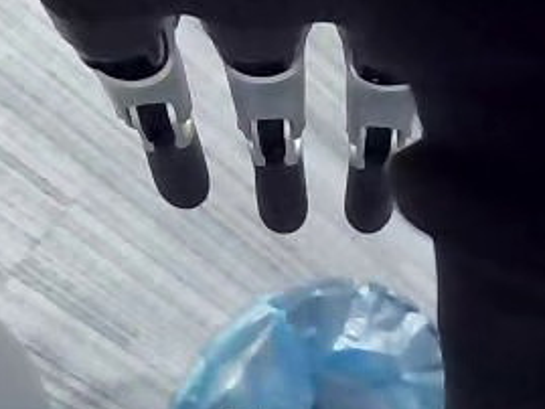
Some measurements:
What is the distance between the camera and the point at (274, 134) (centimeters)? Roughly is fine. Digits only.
17
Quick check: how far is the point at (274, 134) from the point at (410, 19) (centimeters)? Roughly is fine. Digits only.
12
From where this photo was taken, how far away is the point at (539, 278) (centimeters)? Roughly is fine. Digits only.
5
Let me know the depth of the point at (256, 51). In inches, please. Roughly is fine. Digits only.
5
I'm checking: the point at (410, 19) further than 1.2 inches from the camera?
Yes.
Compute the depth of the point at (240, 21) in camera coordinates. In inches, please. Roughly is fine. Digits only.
4
